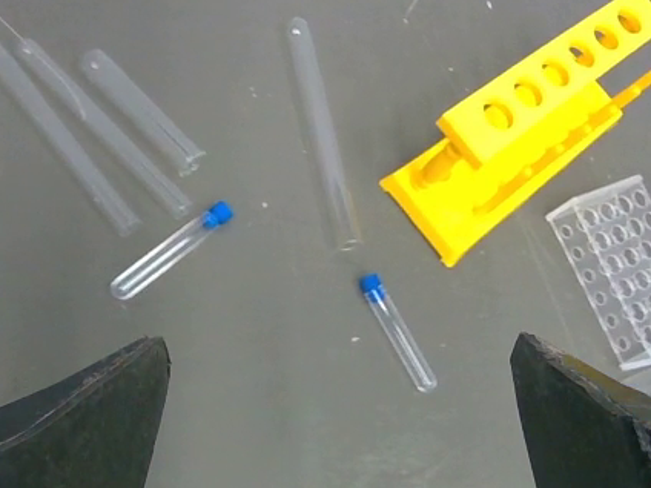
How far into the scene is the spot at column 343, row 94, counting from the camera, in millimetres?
Approximately 452 millimetres.

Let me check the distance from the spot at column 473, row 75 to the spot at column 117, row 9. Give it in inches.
I get 10.9 inches.

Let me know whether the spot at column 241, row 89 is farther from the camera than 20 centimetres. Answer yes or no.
Yes

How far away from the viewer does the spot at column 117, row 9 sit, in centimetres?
Looks like 41.9 centimetres.

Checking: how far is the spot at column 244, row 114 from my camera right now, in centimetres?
Around 42.0 centimetres.

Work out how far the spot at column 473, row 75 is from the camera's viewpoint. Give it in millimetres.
499 millimetres from the camera.

